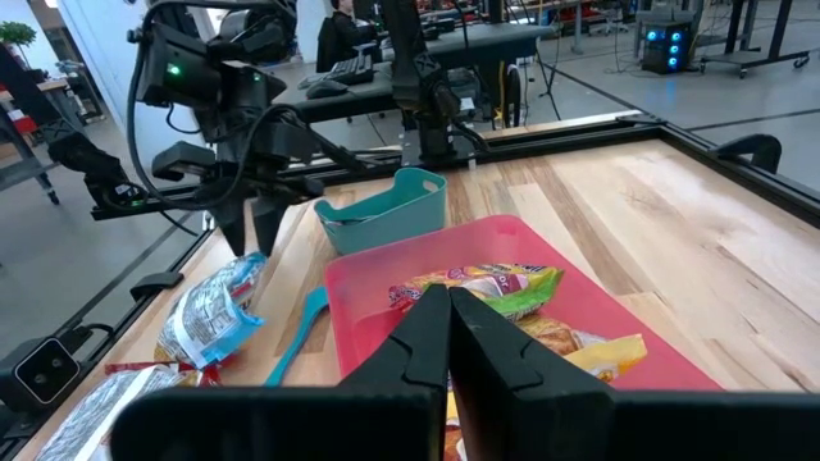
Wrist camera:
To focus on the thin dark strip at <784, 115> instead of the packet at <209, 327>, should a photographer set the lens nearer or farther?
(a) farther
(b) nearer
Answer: (a)
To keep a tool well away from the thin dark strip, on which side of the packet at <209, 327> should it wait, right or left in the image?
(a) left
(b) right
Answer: (a)
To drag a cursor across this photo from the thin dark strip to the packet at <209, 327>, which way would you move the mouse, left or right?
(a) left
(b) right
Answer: (a)
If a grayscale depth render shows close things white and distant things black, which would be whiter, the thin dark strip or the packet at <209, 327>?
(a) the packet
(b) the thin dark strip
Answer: (a)
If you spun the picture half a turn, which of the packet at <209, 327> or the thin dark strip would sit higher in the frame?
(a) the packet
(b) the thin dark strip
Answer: (a)
